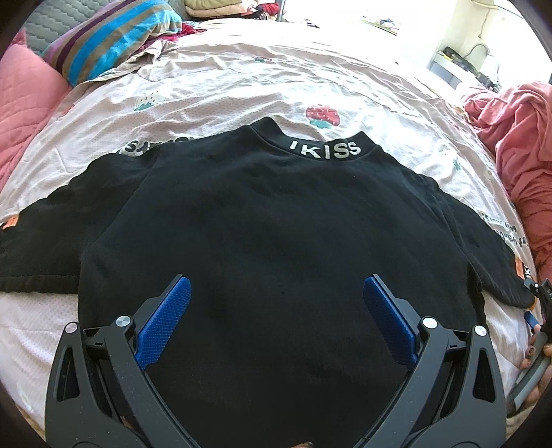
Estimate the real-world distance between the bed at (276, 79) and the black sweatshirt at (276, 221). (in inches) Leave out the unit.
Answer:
12.4
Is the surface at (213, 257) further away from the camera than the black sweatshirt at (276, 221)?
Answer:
No.
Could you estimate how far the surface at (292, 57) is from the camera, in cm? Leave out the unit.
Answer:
42.2
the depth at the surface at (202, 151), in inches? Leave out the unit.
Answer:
8.1
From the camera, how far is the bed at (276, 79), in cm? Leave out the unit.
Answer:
34.3
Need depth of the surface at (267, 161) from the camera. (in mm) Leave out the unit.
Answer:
211
